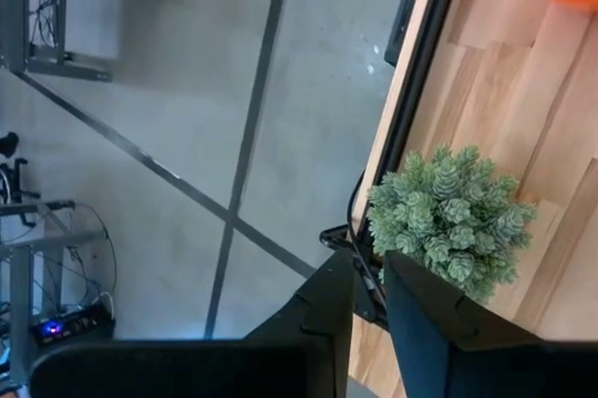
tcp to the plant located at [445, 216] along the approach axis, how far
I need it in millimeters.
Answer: 173mm
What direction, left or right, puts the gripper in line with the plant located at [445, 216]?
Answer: Right
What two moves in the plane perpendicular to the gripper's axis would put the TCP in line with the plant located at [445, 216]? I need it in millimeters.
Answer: Right by 78mm, down by 54mm
